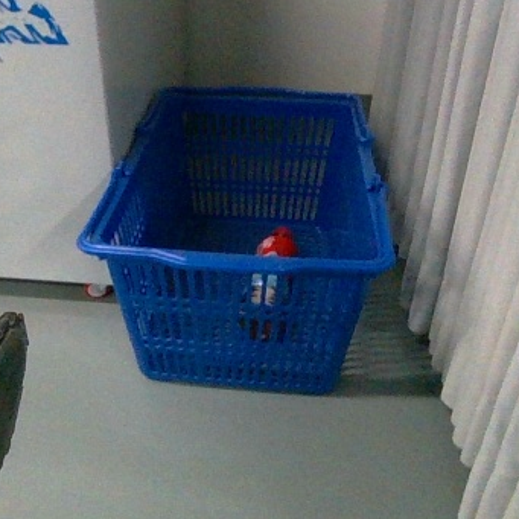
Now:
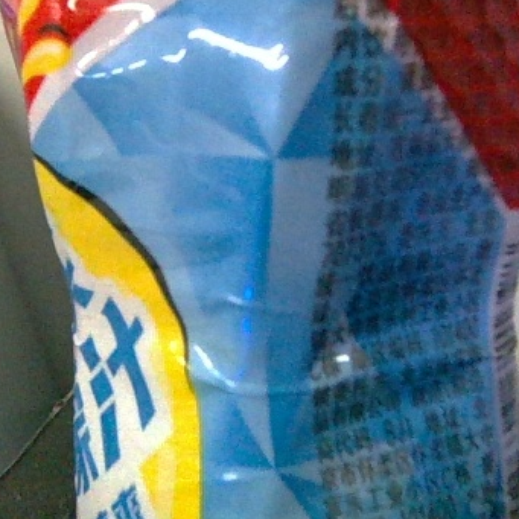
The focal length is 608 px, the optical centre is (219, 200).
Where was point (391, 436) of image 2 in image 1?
moved
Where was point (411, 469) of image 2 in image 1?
moved
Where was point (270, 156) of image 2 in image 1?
out of view
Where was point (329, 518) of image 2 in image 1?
out of view
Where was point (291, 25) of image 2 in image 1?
out of view
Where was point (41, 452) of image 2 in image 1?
on the gripper
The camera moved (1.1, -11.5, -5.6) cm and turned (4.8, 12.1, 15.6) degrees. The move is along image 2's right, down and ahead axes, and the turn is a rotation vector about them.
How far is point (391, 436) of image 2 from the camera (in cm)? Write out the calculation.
Same point in image 1: it moved, so can't triangulate
Estimated depth ≈ 6.4 cm
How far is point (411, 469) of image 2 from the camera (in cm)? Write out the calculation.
Same point in image 1: it moved, so can't triangulate
Estimated depth ≈ 6.4 cm
